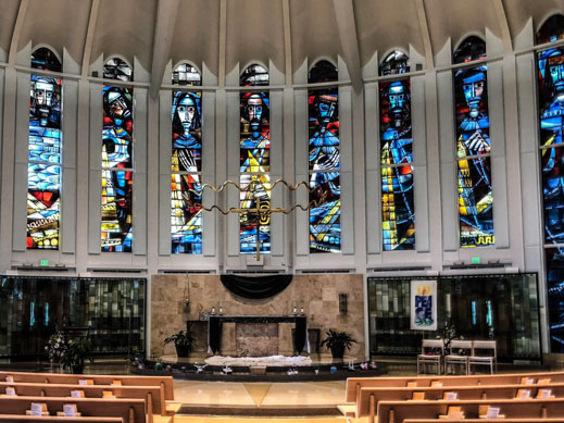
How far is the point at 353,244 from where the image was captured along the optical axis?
817 inches

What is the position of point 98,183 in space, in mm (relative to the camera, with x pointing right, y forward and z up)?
(-5255, 20432, 808)

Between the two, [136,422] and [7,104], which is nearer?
[136,422]

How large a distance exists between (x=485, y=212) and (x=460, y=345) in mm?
4231

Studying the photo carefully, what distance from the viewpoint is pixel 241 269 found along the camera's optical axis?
2091 centimetres

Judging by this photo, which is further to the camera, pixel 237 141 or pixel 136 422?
pixel 237 141

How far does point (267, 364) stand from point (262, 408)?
4.10 metres

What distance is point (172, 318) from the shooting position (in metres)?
20.3

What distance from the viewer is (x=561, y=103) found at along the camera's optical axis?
1855 cm

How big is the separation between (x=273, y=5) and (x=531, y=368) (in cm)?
1224

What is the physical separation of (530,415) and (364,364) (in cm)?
921

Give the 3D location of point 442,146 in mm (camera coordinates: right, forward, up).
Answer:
(4487, 20219, 1820)

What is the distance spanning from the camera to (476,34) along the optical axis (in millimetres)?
20216

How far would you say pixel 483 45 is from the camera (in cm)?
2017

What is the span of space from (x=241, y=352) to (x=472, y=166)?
8039 mm

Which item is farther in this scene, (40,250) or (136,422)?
(40,250)

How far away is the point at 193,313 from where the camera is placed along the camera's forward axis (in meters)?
20.4

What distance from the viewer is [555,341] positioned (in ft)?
59.0

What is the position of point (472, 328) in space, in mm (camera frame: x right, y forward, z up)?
(4942, 18857, -3052)

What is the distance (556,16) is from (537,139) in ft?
10.6

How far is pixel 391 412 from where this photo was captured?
7.22 m
